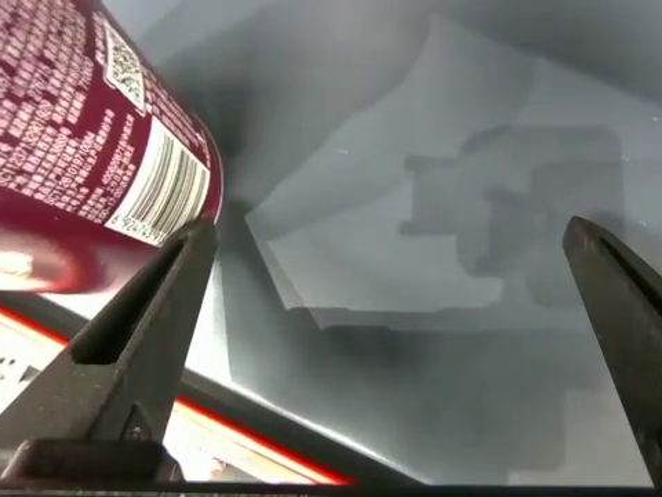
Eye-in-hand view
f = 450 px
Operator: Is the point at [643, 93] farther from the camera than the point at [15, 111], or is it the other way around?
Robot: The point at [643, 93].
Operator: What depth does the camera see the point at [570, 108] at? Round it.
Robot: 0.15 m.
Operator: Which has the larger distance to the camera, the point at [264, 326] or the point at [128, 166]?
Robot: The point at [264, 326].
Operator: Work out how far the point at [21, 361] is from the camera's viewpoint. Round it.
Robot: 0.15 m.
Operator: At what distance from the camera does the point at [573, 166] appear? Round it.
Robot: 0.14 m.
